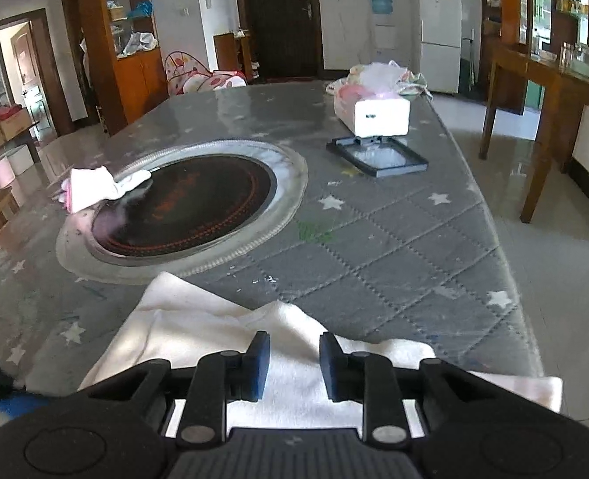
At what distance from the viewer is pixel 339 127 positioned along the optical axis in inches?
19.24

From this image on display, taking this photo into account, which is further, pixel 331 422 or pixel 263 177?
pixel 263 177

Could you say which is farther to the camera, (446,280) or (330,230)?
(330,230)

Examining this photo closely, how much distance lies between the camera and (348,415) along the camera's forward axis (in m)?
0.137

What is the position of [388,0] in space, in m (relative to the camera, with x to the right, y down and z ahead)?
(1.113, -2.874, 2.996)

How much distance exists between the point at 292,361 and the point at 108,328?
0.491 feet

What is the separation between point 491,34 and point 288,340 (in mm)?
4294

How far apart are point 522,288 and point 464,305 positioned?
1142mm

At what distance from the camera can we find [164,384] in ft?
0.247

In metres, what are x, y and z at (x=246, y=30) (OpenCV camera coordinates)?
(-0.587, -2.597, 3.408)

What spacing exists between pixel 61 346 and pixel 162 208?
0.640ft

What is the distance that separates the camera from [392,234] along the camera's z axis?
273 millimetres

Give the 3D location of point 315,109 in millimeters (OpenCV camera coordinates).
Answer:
(39, -242, 575)

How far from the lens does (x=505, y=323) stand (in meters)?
0.189

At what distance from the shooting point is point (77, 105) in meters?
3.519

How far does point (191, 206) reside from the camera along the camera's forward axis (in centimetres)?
34.7

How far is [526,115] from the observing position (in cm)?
277.2

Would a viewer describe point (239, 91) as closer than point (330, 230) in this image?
No

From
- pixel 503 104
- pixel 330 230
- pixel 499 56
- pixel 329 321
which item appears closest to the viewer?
pixel 329 321

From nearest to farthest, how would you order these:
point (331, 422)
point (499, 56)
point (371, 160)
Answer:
1. point (331, 422)
2. point (371, 160)
3. point (499, 56)

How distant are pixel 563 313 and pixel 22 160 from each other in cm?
478.4

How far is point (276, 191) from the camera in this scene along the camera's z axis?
0.349m

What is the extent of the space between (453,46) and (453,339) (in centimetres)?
387.6
